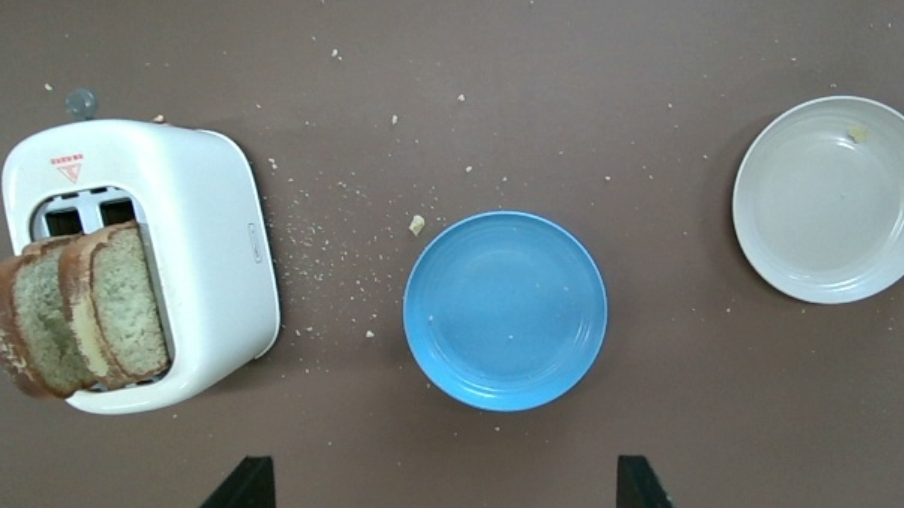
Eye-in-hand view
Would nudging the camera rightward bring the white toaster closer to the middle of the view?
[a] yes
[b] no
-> [b]
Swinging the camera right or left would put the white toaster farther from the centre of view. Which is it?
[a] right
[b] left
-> [a]
